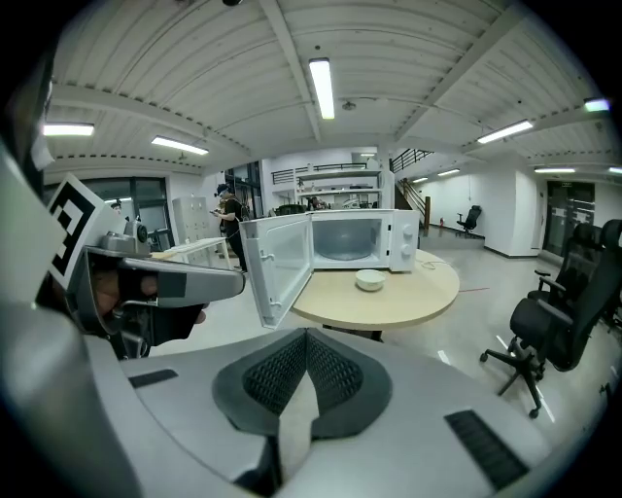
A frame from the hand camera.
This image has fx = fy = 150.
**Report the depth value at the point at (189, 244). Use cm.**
roughly 185.2 cm

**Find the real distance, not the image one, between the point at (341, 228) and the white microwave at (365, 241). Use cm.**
roughly 16.2 cm

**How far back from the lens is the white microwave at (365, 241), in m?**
roughly 0.816 m

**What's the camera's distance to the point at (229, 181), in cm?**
roughly 470.6 cm

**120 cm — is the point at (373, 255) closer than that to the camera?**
yep

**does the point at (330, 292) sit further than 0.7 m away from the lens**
nope

